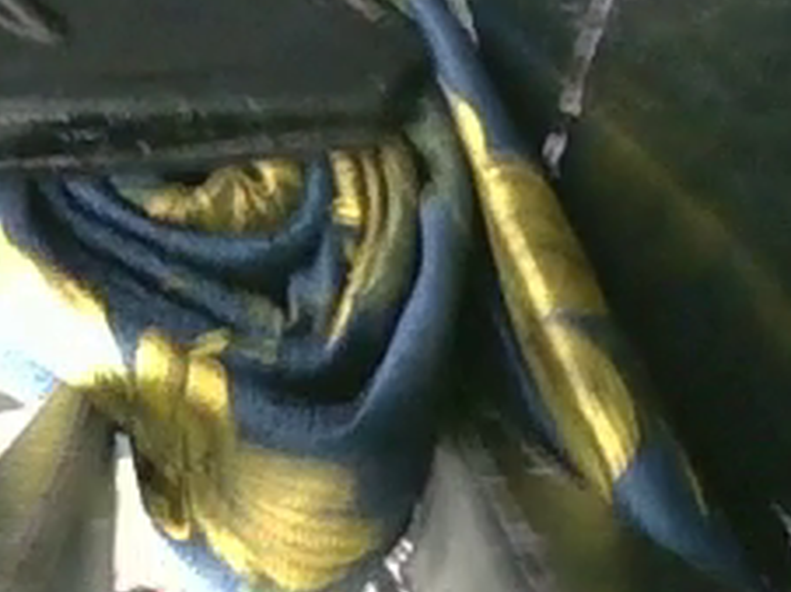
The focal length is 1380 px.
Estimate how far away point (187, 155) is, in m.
0.131
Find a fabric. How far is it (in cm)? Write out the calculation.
Position in the image: (257, 310)
Endpoints: (100, 397), (530, 157)
Span in pixels = √((530 − 100)² + (397 − 157)²) = 492 px
Real span ≈ 4.5 cm
Distance from the camera = focal length × real span / span in pixels = 1380 × 4.5 / 492 = 12.6 cm
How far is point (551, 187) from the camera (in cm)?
12.2
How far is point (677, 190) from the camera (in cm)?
10.0
